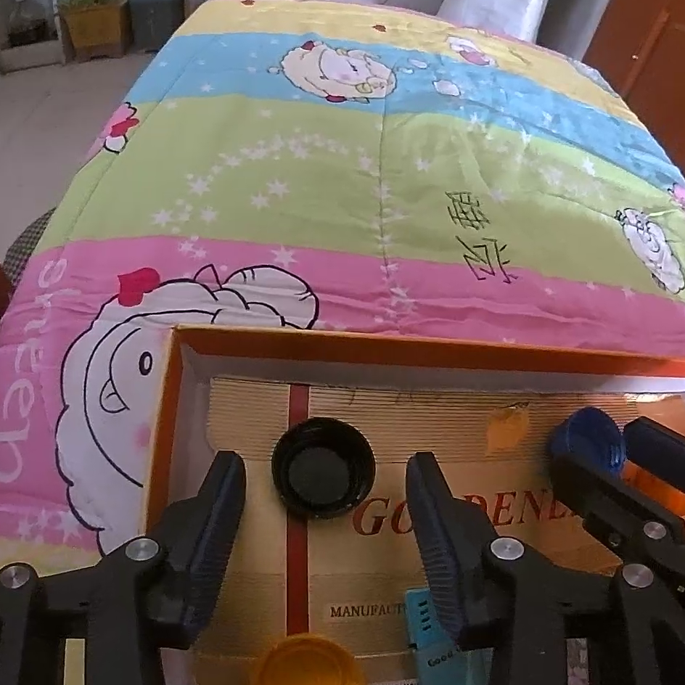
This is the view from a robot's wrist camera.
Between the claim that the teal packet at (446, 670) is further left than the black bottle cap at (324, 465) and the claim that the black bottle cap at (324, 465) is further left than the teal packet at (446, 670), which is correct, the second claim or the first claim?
the second claim
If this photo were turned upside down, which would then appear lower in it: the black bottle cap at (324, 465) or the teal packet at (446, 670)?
the black bottle cap
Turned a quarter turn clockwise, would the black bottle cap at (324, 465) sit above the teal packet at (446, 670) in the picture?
yes
